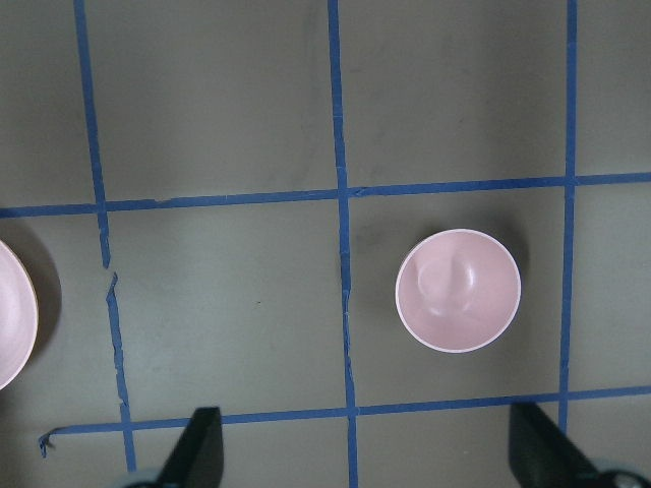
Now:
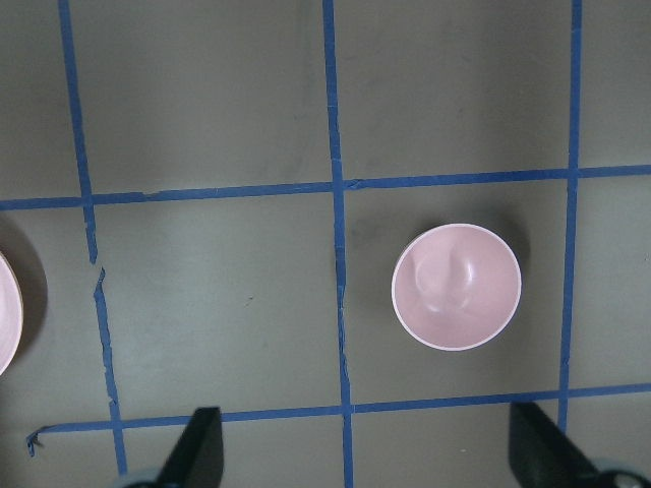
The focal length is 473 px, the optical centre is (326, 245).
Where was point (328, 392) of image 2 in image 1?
[333, 395]
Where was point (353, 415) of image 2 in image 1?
[358, 417]
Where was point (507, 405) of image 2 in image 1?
[507, 406]
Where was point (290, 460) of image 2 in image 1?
[296, 461]
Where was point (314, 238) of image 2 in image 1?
[320, 244]
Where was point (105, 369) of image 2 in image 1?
[116, 371]
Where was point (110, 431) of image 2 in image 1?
[120, 433]
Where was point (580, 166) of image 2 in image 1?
[576, 174]
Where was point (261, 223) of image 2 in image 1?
[269, 229]
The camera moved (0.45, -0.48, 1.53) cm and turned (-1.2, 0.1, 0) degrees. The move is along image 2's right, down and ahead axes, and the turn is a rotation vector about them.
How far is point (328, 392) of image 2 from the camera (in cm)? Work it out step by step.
Same point in image 1: (333, 395)
Lens distortion: small
Corrected for the turn = (333, 395) rotated by (1.2, -0.1, 0) degrees = (332, 384)
Shift in y = 384 - 392 = -8 px, too small to triangulate
Depth by eye ≈ 49.5 cm
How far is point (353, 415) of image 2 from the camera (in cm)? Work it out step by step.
Same point in image 1: (358, 417)
Lens distortion: small
Corrected for the turn = (358, 417) rotated by (1.2, -0.1, 0) degrees = (357, 406)
Shift in y = 406 - 415 = -9 px, too small to triangulate
Depth by eye ≈ 50.0 cm
